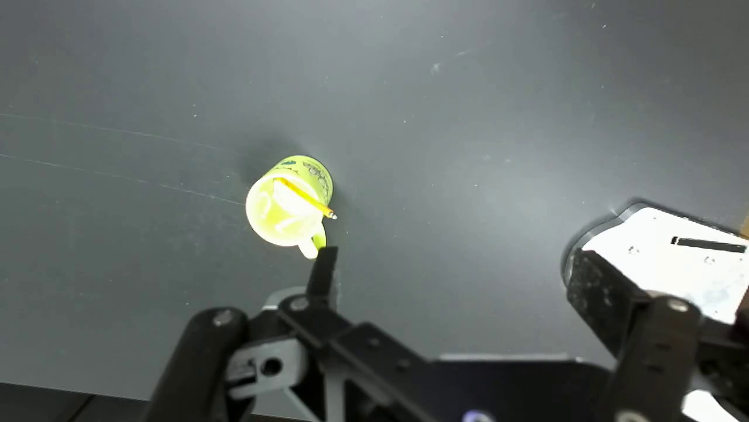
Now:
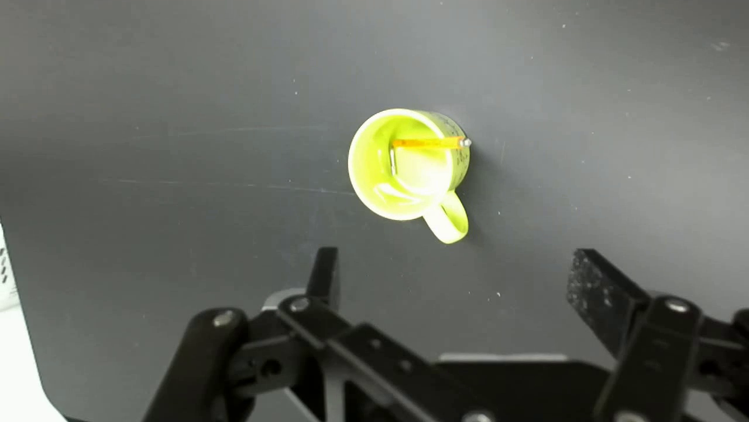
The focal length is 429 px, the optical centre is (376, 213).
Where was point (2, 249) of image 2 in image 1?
out of view
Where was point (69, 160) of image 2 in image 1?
out of view
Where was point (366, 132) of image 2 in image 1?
[263, 183]
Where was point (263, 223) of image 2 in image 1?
[151, 214]
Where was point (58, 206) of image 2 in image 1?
out of view
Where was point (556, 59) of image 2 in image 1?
[397, 141]
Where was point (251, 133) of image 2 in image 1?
[147, 139]
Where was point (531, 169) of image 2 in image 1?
[372, 207]
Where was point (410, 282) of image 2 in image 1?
[277, 272]
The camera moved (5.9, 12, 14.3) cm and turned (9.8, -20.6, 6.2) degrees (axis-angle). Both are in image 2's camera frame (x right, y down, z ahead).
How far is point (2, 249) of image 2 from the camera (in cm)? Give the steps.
In image 1: out of view, so can't triangulate
Depth by eye ≈ 70.8 cm
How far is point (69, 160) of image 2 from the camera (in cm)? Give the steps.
In image 1: out of view, so can't triangulate
Depth by eye ≈ 60.5 cm
